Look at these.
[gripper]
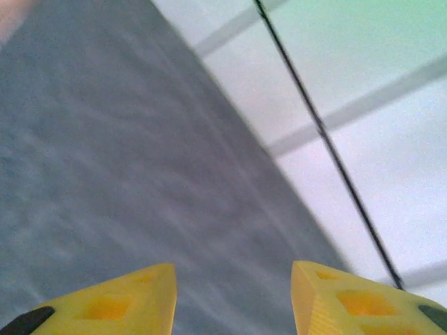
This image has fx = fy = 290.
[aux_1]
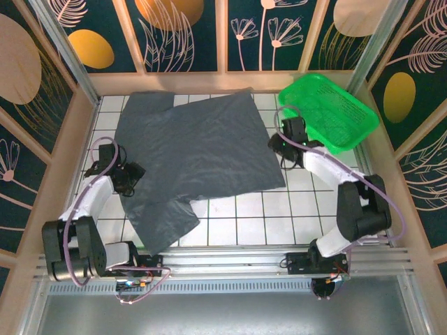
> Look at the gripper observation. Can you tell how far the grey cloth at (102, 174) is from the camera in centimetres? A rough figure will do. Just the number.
26
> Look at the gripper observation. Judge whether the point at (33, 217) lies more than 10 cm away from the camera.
yes
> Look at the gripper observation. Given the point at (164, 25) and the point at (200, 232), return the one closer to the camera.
point at (200, 232)
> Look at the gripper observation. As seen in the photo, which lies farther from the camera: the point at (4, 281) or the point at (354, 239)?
point at (4, 281)
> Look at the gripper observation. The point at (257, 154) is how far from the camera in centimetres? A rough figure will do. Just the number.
20
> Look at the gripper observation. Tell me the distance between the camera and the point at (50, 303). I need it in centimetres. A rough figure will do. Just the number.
7
